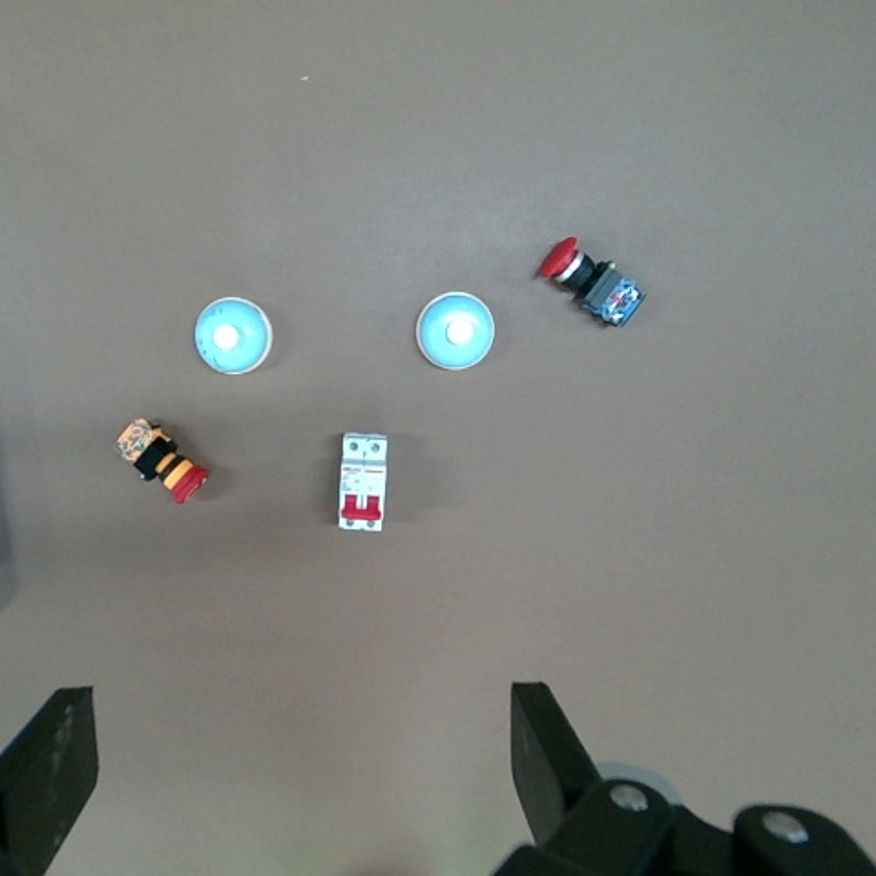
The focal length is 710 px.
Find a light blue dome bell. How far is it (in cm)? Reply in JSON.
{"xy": [232, 329], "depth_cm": 56.2}
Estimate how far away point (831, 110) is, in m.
0.553
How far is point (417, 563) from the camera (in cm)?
63.3
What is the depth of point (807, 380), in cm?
59.2
